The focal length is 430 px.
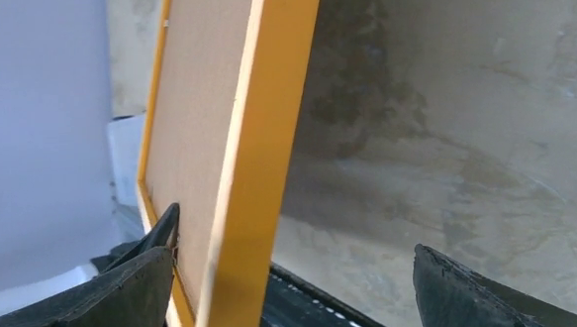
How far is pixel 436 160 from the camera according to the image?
0.331 m

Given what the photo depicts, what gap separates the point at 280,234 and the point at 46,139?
1.615 ft

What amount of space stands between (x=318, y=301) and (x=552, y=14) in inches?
13.25

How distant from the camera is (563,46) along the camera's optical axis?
260 mm

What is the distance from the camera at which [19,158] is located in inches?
28.21

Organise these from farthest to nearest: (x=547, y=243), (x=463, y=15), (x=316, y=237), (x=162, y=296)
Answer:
(x=316, y=237) → (x=463, y=15) → (x=547, y=243) → (x=162, y=296)

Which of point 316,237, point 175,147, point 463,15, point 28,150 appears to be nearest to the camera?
point 463,15

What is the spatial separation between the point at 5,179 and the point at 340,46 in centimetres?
61.9

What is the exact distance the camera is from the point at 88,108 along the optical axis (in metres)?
0.775

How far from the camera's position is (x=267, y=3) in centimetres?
14.1

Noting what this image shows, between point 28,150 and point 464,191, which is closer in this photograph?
point 464,191

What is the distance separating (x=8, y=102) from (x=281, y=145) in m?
0.702

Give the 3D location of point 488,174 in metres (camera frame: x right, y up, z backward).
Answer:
(0.143, -0.008, -0.303)

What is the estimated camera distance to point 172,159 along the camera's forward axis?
1.114 feet

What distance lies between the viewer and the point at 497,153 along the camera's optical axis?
29.7cm

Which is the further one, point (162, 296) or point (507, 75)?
point (507, 75)

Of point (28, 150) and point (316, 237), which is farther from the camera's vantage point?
point (28, 150)

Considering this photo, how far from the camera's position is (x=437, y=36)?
318mm

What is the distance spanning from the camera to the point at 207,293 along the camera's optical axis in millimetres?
160

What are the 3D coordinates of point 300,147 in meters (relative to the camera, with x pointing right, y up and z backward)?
(0.012, 0.016, -0.442)

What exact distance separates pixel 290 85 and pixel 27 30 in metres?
0.702

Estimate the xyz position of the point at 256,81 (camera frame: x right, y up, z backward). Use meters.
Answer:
(-0.011, 0.027, -0.146)

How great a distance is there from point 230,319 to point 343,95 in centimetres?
26.9
